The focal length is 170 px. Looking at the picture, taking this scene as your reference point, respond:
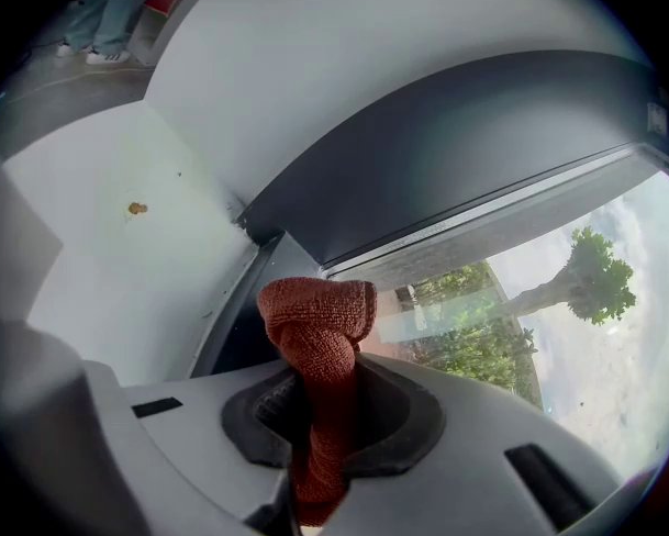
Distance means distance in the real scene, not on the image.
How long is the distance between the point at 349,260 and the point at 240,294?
12.6 cm

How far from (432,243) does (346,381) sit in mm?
160

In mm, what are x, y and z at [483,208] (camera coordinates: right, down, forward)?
(147, -60, 127)

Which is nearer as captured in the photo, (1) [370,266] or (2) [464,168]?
(2) [464,168]

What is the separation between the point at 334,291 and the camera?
0.09 m

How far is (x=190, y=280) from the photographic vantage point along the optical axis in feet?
0.42

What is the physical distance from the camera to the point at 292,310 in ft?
0.27

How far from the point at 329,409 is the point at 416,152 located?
190mm

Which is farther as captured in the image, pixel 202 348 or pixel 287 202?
pixel 287 202

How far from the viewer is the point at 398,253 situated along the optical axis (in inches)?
7.18

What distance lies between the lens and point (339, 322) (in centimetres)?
8.0

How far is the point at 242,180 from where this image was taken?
0.19m

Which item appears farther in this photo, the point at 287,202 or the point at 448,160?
the point at 287,202

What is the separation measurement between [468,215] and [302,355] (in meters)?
0.19

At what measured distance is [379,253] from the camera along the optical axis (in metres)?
0.19

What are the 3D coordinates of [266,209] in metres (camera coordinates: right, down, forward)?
(-0.074, -0.064, 0.169)

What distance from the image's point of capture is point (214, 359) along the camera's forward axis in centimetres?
8.7

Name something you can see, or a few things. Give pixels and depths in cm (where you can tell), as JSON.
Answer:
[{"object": "glass", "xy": [515, 321]}, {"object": "rust-red cloth", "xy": [318, 344], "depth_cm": 7.5}]
